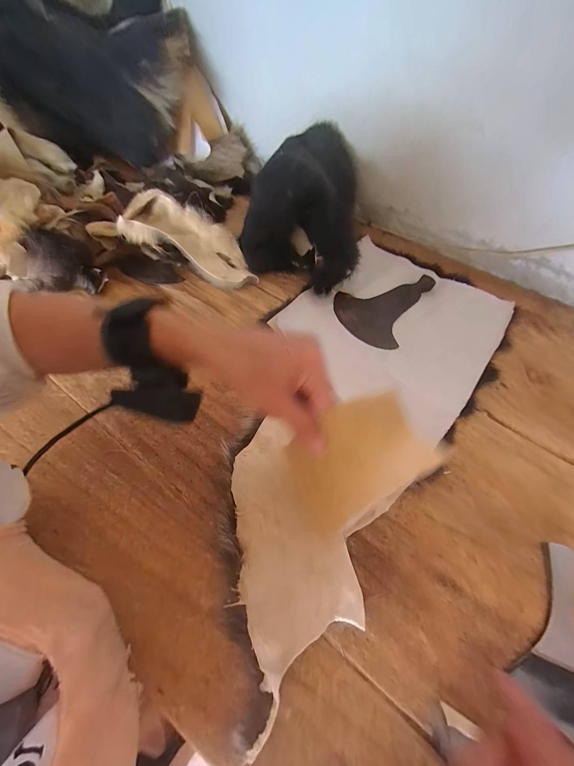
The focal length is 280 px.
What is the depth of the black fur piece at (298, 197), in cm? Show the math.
Edges: (318, 122), (319, 295)
True size ≈ 28.8 cm
Size in pixels = √((319 - 318)² + (295 - 122)²) = 173 px
Depth = focal length × true size / size in pixels = 280 × 28.8 / 173 = 46.6 cm
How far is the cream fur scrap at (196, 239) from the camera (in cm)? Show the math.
Edges: (123, 212), (258, 280)
True size ≈ 24.0 cm
Size in pixels = √((258 - 123)² + (280 - 212)²) = 151 px
Depth = focal length × true size / size in pixels = 280 × 24.0 / 151 = 44.5 cm
